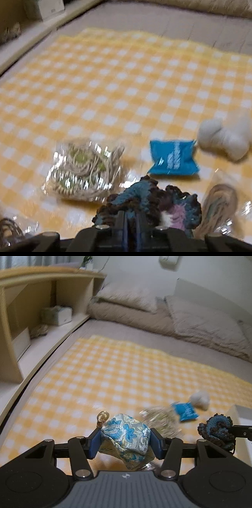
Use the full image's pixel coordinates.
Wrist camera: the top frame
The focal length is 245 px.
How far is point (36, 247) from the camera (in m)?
0.08
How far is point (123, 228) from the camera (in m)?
0.10
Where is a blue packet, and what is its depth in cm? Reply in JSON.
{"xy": [172, 157], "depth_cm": 29.7}
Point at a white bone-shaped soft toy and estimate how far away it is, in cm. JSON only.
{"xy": [225, 135], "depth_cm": 29.0}
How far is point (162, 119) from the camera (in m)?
0.36
